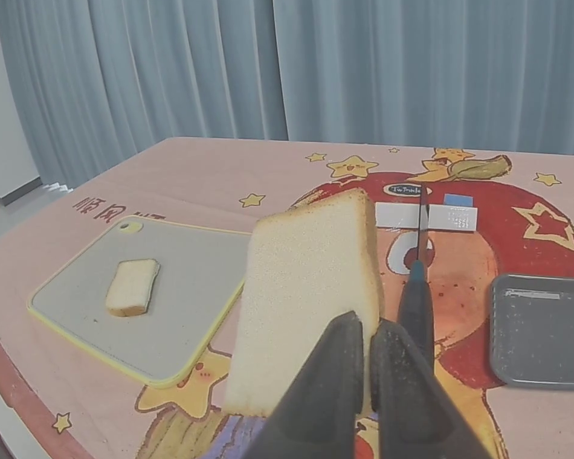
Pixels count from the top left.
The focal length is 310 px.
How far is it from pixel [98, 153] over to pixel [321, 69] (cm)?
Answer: 171
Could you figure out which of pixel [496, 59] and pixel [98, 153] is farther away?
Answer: pixel [98, 153]
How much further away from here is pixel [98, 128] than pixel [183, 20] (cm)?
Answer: 70
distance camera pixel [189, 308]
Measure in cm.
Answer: 31
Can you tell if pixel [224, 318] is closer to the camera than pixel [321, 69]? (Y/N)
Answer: Y.
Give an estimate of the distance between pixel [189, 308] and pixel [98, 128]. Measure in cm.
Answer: 200
